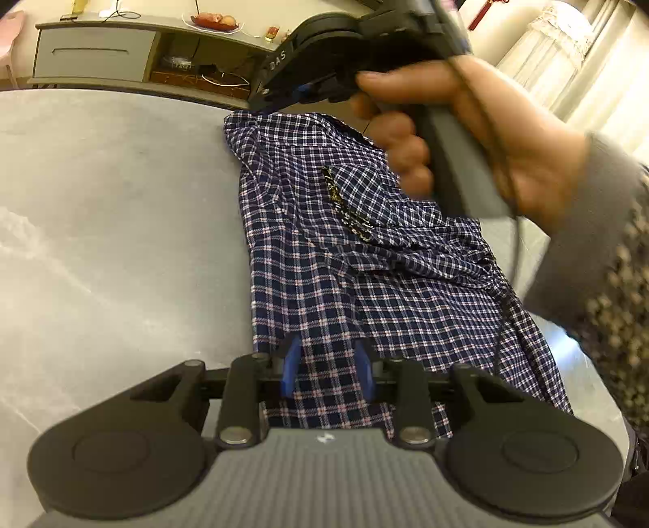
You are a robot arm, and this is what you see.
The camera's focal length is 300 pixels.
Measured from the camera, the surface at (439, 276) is 27 centimetres away.
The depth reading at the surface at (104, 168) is 18 centimetres.
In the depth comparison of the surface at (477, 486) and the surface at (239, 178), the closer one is the surface at (477, 486).
